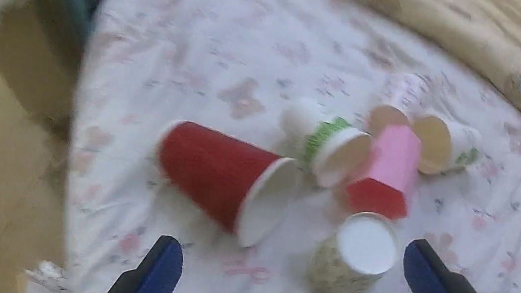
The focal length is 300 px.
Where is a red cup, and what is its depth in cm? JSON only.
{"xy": [245, 186], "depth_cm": 22.5}
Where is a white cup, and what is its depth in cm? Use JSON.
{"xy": [357, 257], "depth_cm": 21.7}
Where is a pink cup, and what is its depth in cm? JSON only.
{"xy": [381, 188], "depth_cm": 27.3}
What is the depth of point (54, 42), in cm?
38.2
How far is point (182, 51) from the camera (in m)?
0.40
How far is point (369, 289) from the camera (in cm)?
26.9
